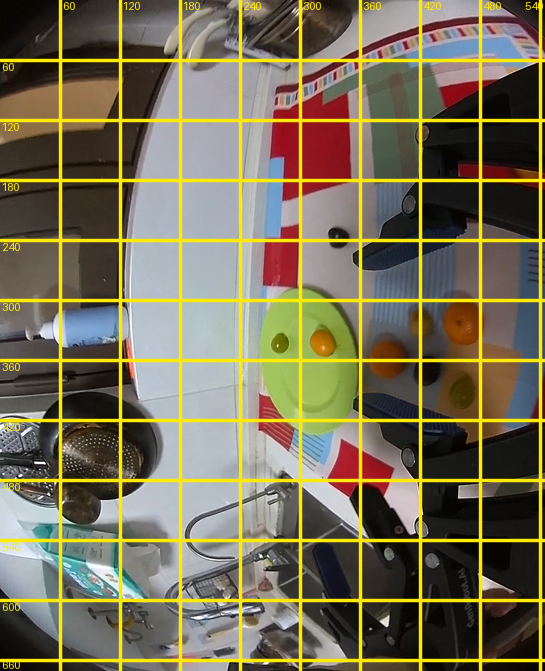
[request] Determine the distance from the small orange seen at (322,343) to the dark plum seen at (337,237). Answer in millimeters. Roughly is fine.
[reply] Looks like 136 mm.
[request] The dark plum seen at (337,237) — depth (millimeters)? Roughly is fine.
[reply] 306 mm, roughly.
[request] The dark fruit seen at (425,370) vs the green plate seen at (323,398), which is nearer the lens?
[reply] The dark fruit is closer to the camera.
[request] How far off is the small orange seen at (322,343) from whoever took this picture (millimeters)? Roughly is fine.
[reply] Looks like 331 mm.
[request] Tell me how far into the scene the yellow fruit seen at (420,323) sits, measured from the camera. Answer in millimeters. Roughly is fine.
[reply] Depth: 228 mm.
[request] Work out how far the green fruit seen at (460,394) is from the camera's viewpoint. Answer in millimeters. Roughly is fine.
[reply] Close to 195 mm.
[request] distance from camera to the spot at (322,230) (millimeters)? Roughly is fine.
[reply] The camera is 353 mm from the spot at (322,230).
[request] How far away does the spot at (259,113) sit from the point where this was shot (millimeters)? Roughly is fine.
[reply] Roughly 376 mm from the viewpoint.
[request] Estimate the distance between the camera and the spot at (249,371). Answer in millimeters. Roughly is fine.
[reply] It's 482 mm away.
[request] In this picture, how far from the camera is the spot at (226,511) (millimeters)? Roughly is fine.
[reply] The spot at (226,511) sits about 534 mm away.
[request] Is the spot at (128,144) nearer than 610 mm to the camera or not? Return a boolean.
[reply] True
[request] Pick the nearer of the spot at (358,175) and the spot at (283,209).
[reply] The spot at (358,175) is closer to the camera.
